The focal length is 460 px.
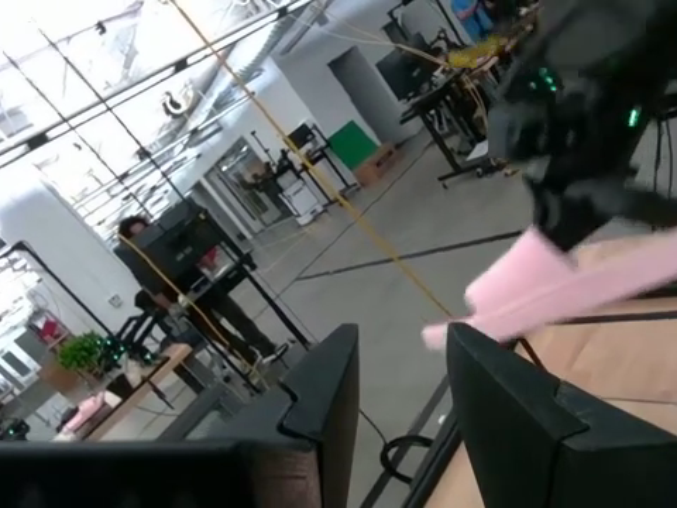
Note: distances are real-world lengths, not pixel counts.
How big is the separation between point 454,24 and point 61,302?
4380 millimetres

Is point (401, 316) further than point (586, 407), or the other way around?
point (401, 316)

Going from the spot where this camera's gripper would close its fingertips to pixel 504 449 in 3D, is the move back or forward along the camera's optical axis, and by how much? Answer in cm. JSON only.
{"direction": "back", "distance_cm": 3.6}

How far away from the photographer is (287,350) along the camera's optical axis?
11.969 ft

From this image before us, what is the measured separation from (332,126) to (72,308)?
356.7 centimetres

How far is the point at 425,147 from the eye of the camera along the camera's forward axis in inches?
235.48

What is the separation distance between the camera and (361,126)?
5850 mm

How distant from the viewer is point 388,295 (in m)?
3.634

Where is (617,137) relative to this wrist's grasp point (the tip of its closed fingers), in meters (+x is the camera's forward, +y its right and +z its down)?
(0.198, 0.178, -0.101)

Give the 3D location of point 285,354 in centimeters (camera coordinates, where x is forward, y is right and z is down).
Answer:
(360.2, -41.3, 79.3)

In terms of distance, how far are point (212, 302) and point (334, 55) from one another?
381.4 centimetres

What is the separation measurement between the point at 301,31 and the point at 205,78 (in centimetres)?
134.8

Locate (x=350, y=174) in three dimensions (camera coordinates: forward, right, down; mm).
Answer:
(5723, 154, -994)

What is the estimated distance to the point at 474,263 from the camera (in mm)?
3169

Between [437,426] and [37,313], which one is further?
[37,313]

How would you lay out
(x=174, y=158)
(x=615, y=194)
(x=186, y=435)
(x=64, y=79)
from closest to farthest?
(x=615, y=194) < (x=186, y=435) < (x=64, y=79) < (x=174, y=158)

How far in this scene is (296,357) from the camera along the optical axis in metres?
3.463

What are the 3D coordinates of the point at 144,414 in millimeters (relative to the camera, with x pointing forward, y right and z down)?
(2691, -1133, 937)

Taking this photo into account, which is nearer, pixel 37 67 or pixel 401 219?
pixel 37 67

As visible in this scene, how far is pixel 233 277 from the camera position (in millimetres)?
3242

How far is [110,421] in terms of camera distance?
7.821ft

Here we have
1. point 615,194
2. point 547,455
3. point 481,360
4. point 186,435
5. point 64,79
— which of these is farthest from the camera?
point 64,79

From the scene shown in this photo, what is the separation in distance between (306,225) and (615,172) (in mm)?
5406

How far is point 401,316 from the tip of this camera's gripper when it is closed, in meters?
3.157

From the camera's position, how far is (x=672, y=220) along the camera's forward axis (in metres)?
0.275

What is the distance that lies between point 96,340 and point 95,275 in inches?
50.71

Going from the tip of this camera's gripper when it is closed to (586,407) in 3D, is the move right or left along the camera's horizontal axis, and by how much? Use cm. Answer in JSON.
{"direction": "right", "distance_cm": 2.1}
